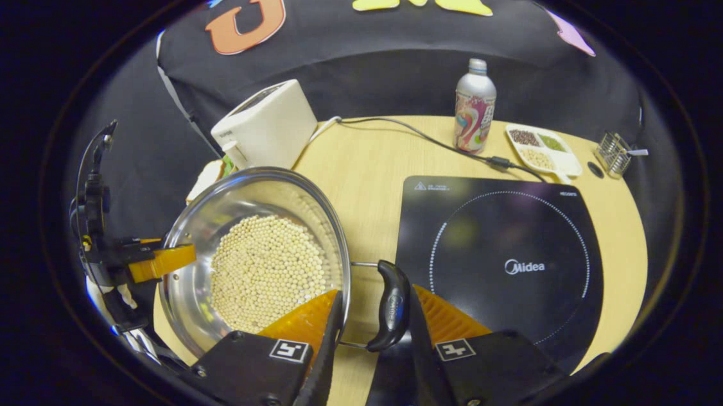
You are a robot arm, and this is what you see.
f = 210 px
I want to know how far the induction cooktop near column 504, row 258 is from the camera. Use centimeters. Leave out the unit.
16.9
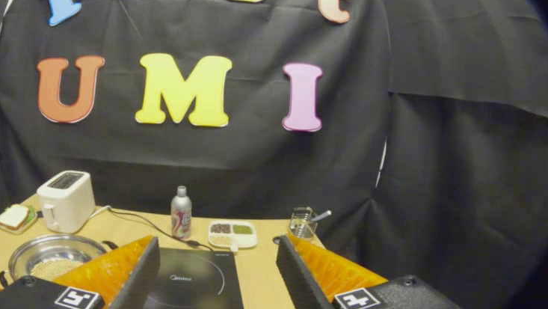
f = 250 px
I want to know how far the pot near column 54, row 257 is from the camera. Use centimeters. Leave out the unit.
37.3
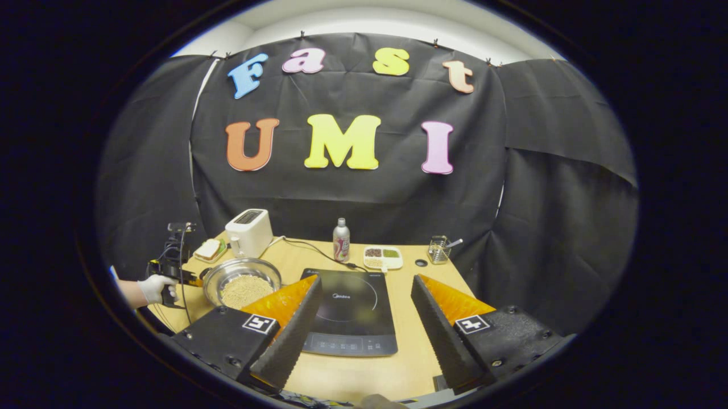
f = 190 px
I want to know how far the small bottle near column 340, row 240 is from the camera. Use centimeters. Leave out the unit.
68.5
